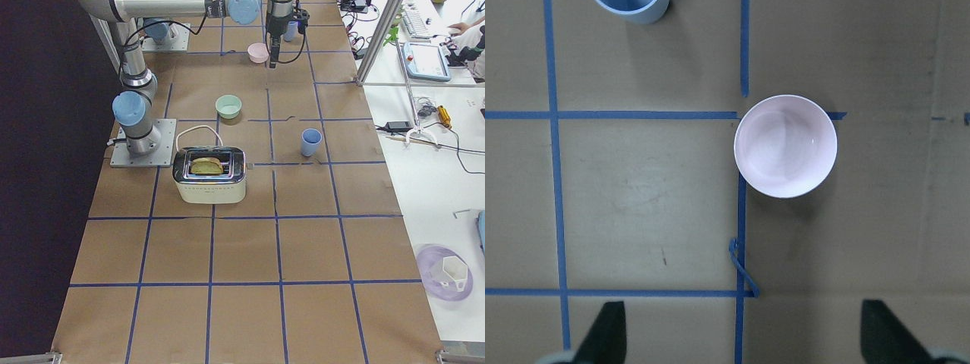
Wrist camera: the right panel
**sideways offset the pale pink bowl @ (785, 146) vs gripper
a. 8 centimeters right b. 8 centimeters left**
a

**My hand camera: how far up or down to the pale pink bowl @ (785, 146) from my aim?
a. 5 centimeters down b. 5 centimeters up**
b

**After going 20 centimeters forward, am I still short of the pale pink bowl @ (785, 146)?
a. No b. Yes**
b

